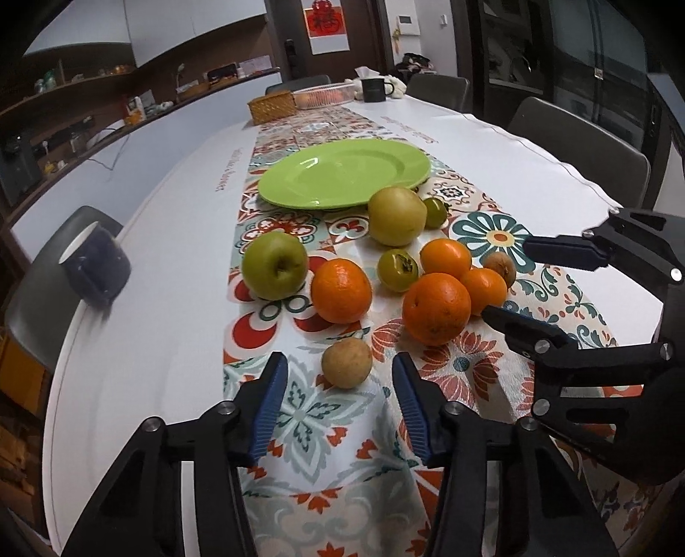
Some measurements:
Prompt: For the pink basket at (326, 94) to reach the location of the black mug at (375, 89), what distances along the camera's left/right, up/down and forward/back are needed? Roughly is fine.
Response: Right: 17 centimetres, then up: 1 centimetre, then back: 3 centimetres

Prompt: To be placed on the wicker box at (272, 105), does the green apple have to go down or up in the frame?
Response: Up

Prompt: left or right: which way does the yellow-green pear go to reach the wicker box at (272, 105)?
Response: Left

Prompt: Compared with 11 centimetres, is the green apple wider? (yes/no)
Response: No

